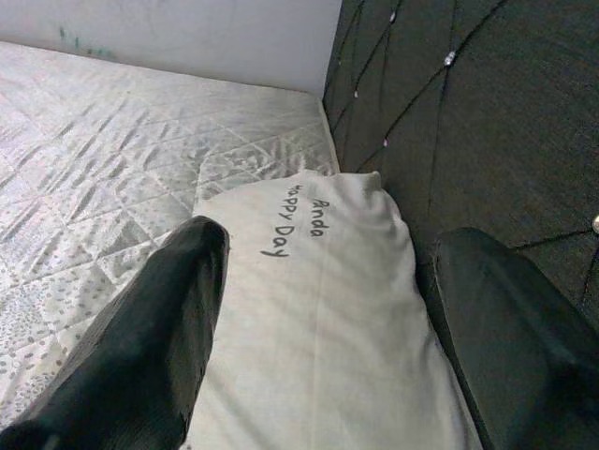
z offset the point at x=47, y=81 from the point at x=536, y=132 - 70.2 cm
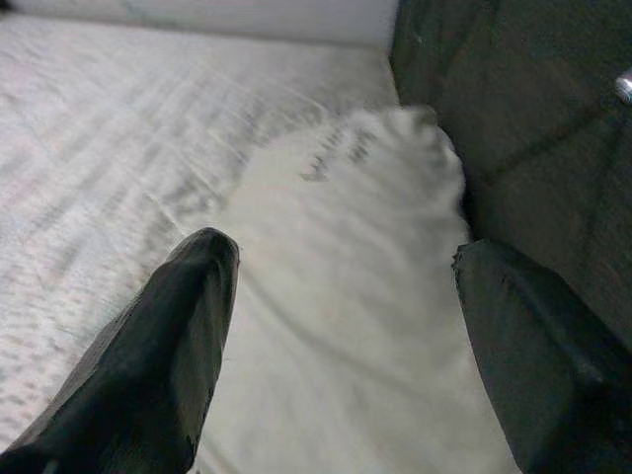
z offset the point at x=386, y=286 from the point at x=218, y=424 - 4.5 cm
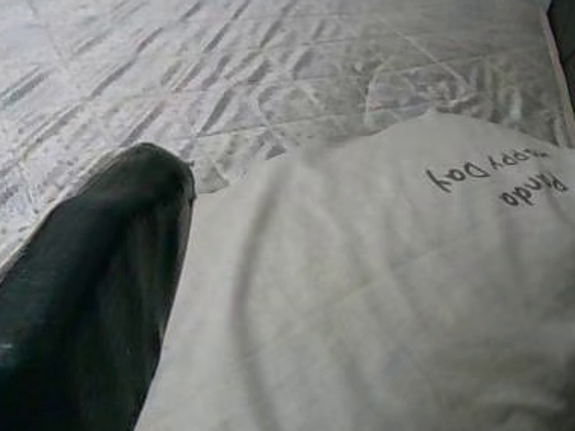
z offset the point at x=507, y=35 from the point at x=480, y=138 - 55.1 cm
